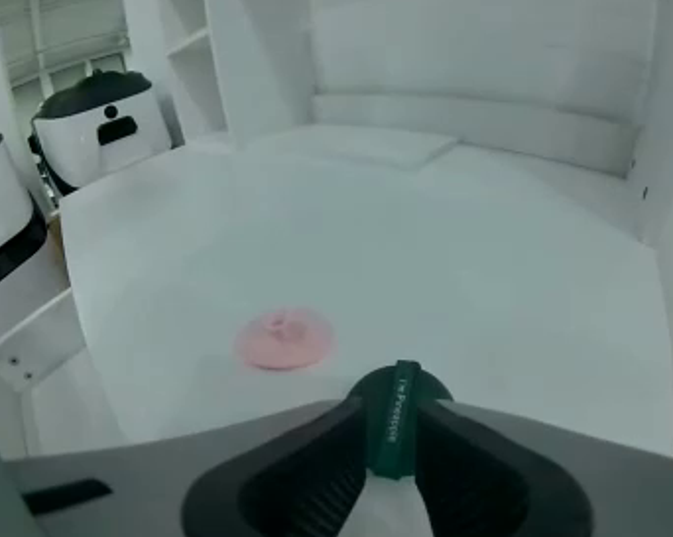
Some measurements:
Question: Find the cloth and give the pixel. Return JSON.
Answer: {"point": null}

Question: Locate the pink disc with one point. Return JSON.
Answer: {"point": [282, 339]}

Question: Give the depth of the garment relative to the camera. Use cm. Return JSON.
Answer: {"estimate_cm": null}

